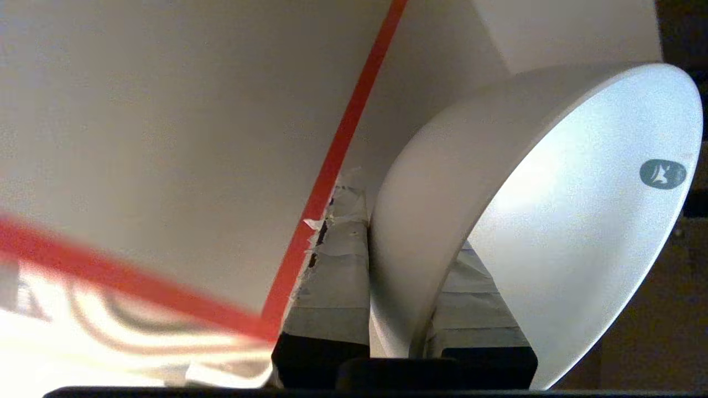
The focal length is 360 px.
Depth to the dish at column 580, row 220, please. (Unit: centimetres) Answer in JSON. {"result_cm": 19.1}
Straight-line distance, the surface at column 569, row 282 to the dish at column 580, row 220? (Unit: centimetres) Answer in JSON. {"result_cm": 3.5}
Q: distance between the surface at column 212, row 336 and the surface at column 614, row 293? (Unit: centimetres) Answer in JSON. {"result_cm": 22.7}
